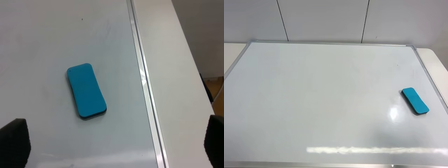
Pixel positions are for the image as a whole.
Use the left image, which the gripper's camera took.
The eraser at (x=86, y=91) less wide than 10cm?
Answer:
Yes
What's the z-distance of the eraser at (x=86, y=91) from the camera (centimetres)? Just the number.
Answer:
42.9
